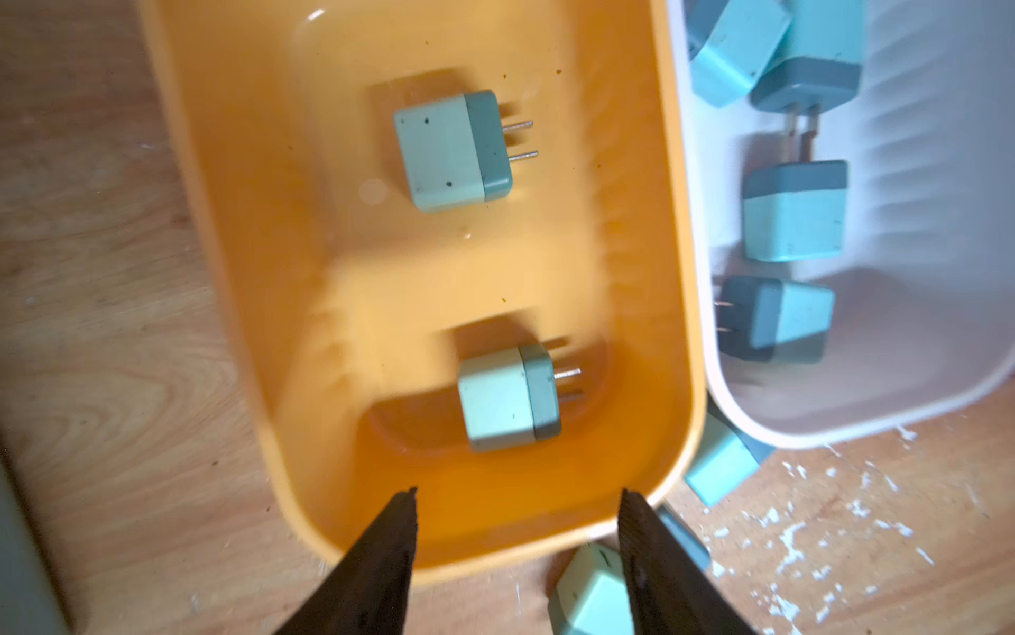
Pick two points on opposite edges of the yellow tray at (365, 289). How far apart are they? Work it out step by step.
True span ~ 16.4 cm
Edges: (220, 297), (691, 247)
Span in the image = sqrt((691 - 220)**2 + (297 - 247)**2) = 474 px
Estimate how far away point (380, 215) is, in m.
0.178
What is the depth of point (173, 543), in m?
0.186
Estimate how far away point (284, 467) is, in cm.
12.4
